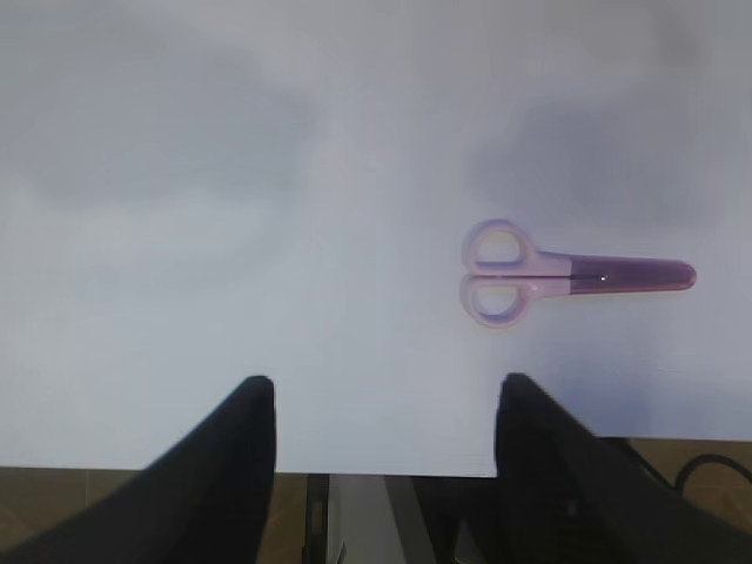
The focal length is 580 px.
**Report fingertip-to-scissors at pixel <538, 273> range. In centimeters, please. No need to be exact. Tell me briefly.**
About 20 centimetres from the scissors at pixel <538, 273>.

